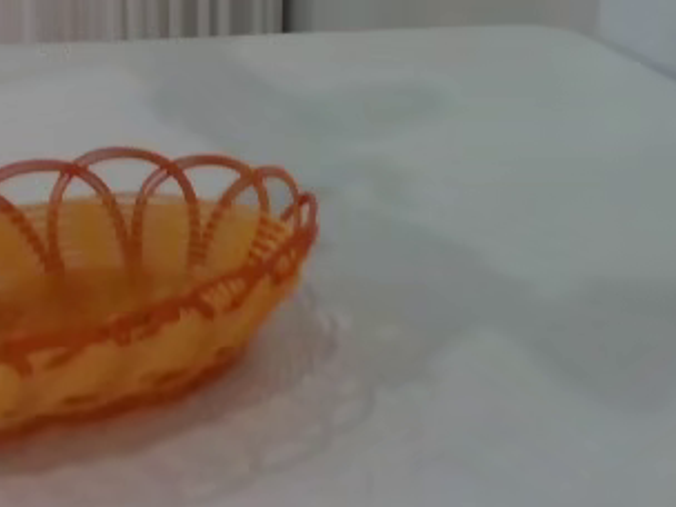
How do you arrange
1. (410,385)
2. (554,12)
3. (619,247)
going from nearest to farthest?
(410,385)
(619,247)
(554,12)

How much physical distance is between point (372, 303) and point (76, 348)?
0.149 metres

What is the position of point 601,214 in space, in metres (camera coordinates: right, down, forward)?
(0.116, -0.017, 0.591)

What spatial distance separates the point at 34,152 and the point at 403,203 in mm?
176

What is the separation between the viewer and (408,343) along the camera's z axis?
465 mm

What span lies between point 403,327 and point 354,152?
18.9cm

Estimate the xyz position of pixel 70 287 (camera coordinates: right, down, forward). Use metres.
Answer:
(-0.095, 0.012, 0.478)

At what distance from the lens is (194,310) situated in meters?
0.393

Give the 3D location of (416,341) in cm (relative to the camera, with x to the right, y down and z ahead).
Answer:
(2.7, 3.0, 46.8)

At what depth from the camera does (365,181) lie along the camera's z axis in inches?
24.16

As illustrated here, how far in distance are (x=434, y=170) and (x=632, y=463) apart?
25.3 centimetres

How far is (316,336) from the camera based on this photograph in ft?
1.533

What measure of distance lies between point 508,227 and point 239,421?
19.6 cm

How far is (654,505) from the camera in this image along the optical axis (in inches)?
15.11

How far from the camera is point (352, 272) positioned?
518 millimetres

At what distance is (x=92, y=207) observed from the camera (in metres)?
0.492

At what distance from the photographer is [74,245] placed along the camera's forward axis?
487 millimetres

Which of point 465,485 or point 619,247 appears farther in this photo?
point 619,247

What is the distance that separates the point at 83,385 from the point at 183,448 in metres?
0.036

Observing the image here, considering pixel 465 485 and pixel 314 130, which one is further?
pixel 314 130

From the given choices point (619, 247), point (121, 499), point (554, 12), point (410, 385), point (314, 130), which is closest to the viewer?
point (121, 499)

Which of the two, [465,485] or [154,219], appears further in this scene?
[154,219]

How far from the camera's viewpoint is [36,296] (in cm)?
47.2
